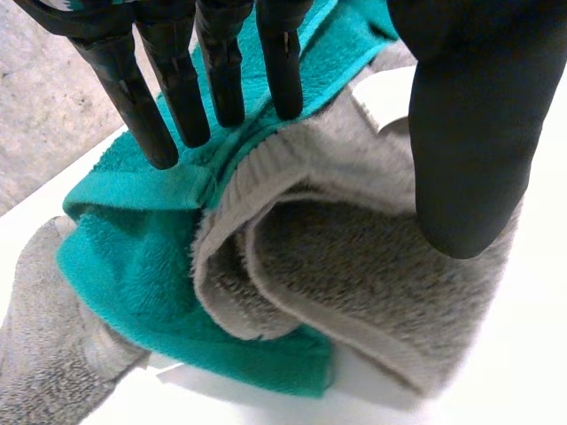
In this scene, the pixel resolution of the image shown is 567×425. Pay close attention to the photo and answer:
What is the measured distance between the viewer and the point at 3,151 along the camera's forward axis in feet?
1.865

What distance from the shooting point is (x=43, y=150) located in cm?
61.2

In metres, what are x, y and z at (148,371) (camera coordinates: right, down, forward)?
(-0.110, 0.127, 0.280)

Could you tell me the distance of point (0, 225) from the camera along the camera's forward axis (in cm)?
54.0

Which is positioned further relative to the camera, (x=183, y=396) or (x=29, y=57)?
(x=29, y=57)

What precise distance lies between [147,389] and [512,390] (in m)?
0.259

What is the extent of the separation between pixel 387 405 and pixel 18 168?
66.4cm

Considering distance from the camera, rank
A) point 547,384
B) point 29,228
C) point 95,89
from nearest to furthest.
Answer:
1. point 547,384
2. point 29,228
3. point 95,89

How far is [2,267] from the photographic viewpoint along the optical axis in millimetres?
443

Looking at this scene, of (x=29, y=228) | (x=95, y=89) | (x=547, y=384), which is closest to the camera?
(x=547, y=384)

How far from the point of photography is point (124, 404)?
265 mm

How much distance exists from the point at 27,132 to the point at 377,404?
26.64 inches

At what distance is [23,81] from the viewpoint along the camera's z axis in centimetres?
58.3

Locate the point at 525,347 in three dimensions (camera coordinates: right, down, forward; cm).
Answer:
(16.5, 9.1, 23.6)

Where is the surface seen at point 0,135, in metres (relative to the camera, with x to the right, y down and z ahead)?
(-0.465, -0.131, 0.565)

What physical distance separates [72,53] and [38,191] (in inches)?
10.42

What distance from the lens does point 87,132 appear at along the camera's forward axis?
0.666 metres

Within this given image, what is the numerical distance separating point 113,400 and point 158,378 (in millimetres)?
36

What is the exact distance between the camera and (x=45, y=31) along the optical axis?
60.3 cm

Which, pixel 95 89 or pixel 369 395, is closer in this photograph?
pixel 369 395

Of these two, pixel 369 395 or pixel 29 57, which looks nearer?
pixel 369 395

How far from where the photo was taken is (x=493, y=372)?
9.05 inches
